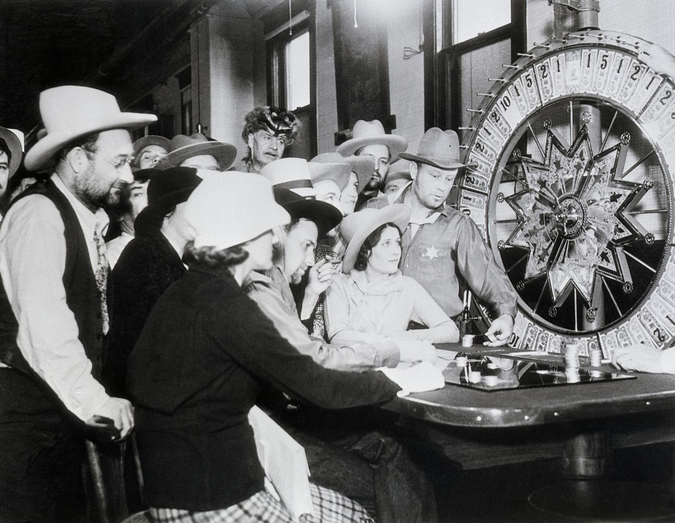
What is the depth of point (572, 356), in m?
2.492
